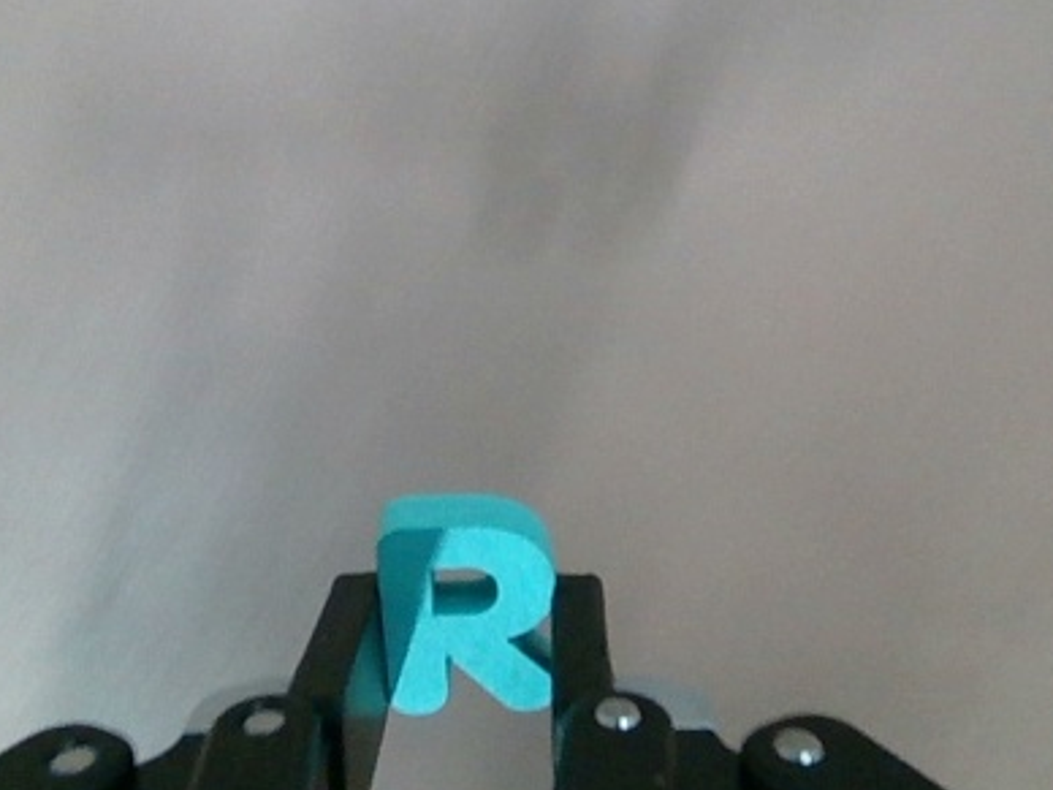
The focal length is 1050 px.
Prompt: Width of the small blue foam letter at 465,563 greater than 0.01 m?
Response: Yes.

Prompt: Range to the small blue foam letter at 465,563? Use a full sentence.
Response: From the lens, the small blue foam letter at 465,563 is about 14.2 cm away.

